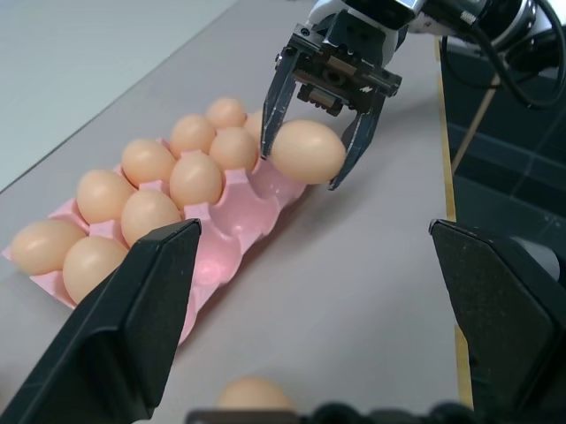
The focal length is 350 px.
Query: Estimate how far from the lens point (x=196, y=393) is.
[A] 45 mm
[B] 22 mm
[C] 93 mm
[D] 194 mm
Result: [D]
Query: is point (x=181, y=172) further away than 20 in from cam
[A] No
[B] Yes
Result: [A]
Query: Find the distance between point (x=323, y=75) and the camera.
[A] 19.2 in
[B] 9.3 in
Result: [B]
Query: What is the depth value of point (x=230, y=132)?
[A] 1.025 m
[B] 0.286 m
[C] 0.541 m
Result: [B]
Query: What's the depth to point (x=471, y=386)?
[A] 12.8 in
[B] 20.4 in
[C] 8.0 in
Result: [C]
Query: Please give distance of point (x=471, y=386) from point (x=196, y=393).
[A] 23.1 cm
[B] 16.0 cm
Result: [B]
